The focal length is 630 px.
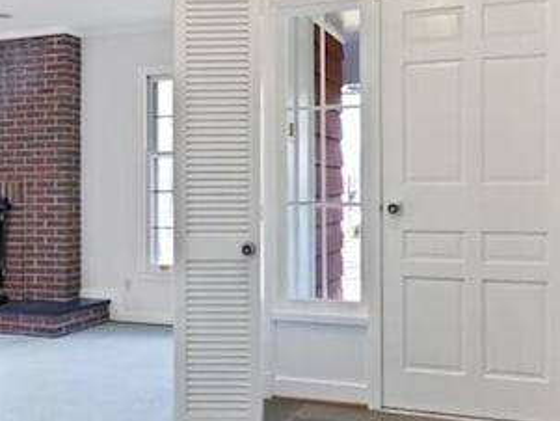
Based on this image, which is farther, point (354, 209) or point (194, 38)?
point (354, 209)

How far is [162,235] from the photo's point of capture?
18.6ft

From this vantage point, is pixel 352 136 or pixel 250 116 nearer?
pixel 250 116

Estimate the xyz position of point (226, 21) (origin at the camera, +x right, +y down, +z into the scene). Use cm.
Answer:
(-23, -80, 270)

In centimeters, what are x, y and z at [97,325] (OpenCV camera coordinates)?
(-154, 97, 556)

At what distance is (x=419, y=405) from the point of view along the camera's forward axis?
10.3 feet

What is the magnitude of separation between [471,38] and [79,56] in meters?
3.95

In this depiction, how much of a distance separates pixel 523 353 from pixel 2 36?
16.8 feet

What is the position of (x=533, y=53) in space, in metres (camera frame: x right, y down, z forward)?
(1.19, -0.74, 2.88)

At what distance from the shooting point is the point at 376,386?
3231mm

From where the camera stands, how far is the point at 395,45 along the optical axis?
313 centimetres

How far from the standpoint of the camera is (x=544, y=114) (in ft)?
9.42

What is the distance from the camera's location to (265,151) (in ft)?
11.3

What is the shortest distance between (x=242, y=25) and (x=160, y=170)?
315cm

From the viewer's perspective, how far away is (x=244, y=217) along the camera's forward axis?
273 cm

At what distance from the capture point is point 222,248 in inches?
108

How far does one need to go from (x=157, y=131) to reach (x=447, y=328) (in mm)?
3438

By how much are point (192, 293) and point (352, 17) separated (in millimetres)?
1657

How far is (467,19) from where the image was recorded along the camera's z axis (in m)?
2.99

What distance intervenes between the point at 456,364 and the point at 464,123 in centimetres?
118

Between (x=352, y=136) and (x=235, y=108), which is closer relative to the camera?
(x=235, y=108)
